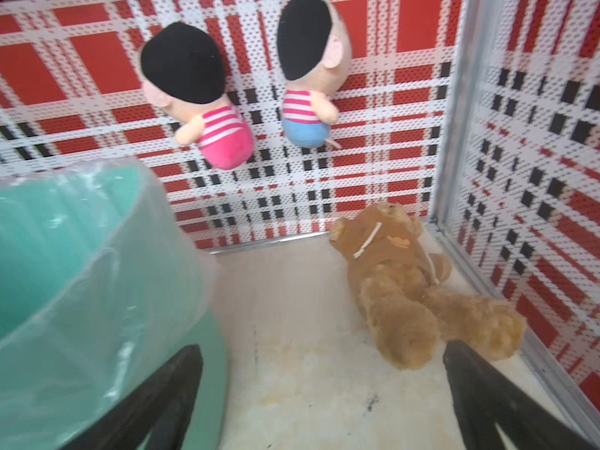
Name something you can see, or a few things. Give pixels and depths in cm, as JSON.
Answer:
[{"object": "brown teddy bear", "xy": [407, 280], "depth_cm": 32.6}]

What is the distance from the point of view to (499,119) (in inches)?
14.48

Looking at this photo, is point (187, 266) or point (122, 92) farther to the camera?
point (122, 92)

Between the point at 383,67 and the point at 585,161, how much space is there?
0.991 ft

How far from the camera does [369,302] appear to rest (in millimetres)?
293

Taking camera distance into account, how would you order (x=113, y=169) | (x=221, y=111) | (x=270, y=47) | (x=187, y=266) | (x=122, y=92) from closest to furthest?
1. (x=187, y=266)
2. (x=113, y=169)
3. (x=221, y=111)
4. (x=270, y=47)
5. (x=122, y=92)

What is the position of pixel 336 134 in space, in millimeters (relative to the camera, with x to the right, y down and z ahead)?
(72, -163, 479)

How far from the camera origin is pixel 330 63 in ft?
1.007

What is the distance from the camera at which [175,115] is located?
1.157ft

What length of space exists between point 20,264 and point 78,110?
27.4cm

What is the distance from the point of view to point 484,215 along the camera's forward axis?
436 millimetres

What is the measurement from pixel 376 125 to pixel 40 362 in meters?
0.494

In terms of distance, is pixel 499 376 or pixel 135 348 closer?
pixel 499 376

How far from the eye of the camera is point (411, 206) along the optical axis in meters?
0.570

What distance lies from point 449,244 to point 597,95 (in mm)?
326

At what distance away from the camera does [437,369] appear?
31.1 centimetres

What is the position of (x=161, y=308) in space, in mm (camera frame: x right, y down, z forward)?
(-95, 54, 184)

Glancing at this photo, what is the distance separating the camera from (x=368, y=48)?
0.399 meters
